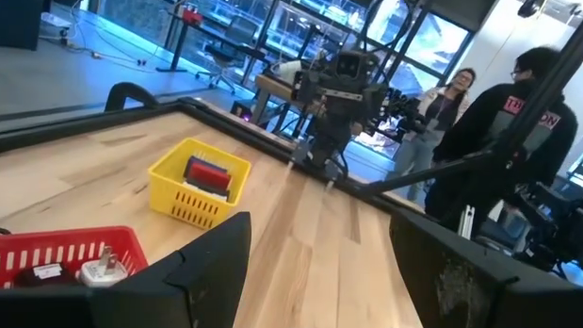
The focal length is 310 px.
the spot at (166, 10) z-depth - 4252 millimetres
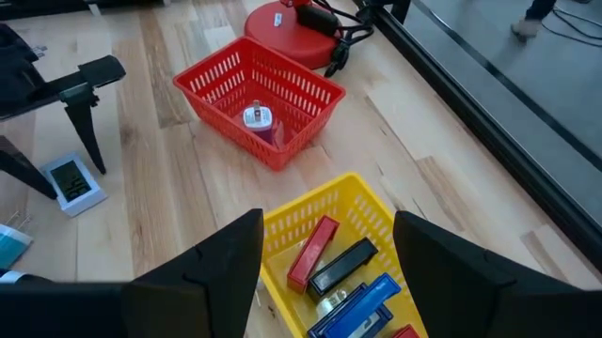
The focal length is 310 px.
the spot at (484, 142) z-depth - 374 millimetres
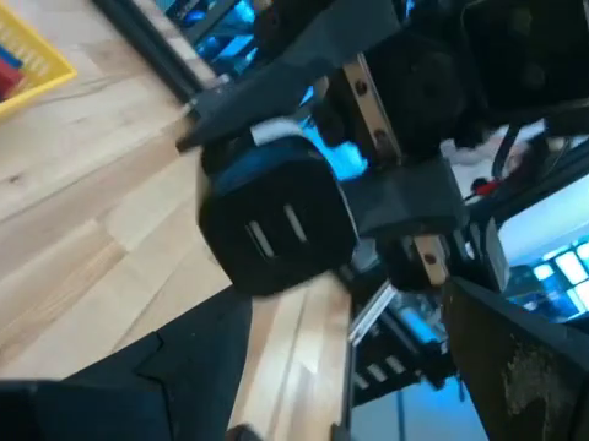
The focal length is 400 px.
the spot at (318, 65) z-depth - 120 millimetres
